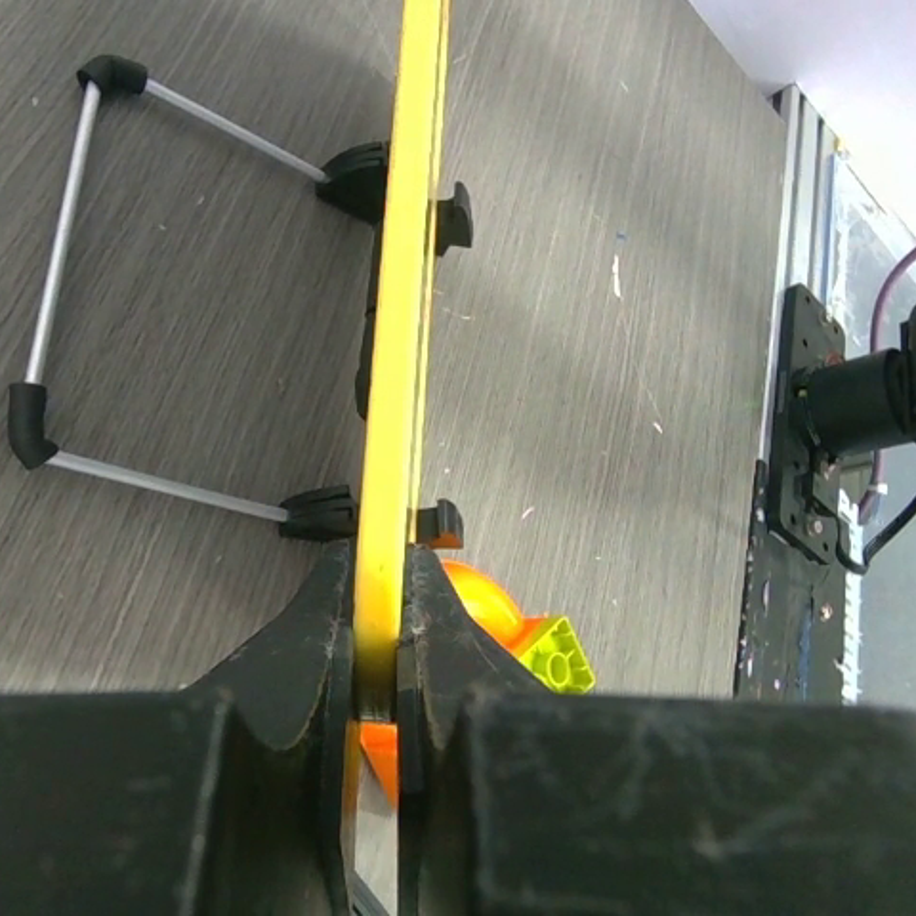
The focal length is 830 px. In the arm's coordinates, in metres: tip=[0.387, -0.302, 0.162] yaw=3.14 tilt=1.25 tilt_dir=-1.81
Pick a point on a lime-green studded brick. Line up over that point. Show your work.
Lime-green studded brick: pixel (552, 653)
Spot straight below the gripper: (120, 632)
Gap right in the image ≈ 0.163 m
Gap up in the image ≈ -0.002 m
Image right, in the arm's axes = (cos(yaw), sin(yaw)) = (cos(3.14), sin(3.14)) = (-1.000, 0.002)
Image up, in the arm's axes = (-sin(yaw), cos(yaw)) = (-0.002, -1.000)
Move = gap right × image right + gap up × image up = 0.163 × (-1.000, 0.002) + (-0.002) × (-0.002, -1.000) = (-0.163, 0.002) m
New position = tip + move = (0.387, -0.302) + (-0.163, 0.002) = (0.224, -0.300) m
Length of the move = √((-0.163)² + 0.002²) = 0.163 m
Lined up before moving (within 0.02 m)? 0.163 ≥ 0.02, so no
